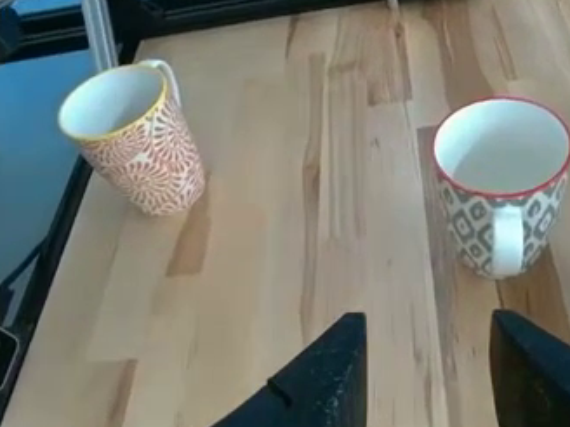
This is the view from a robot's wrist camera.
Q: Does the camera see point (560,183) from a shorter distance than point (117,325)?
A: yes
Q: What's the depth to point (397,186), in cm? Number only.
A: 46.7
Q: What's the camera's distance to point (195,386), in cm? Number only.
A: 40.3
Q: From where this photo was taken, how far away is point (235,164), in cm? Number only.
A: 53.8
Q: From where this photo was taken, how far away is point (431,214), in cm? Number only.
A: 43.9
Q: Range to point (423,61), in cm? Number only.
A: 55.9
